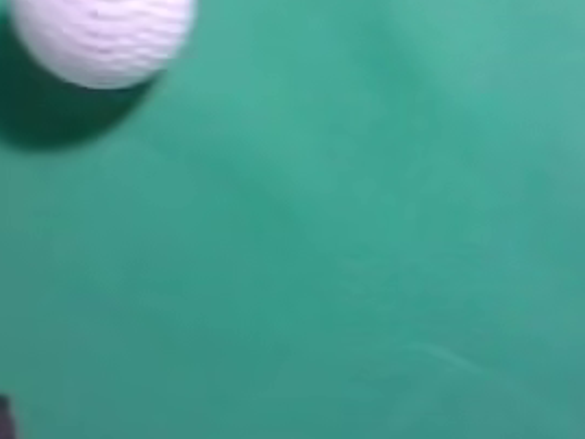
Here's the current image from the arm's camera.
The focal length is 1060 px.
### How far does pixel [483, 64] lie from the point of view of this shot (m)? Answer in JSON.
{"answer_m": 0.225}

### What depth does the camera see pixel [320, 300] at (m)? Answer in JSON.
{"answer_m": 0.225}

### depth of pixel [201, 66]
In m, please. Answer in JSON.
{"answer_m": 0.231}

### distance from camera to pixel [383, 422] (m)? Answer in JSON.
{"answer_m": 0.223}

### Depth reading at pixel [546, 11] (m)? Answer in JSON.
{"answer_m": 0.224}

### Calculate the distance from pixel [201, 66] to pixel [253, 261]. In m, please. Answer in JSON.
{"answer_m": 0.044}

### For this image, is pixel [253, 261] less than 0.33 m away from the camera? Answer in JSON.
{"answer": true}

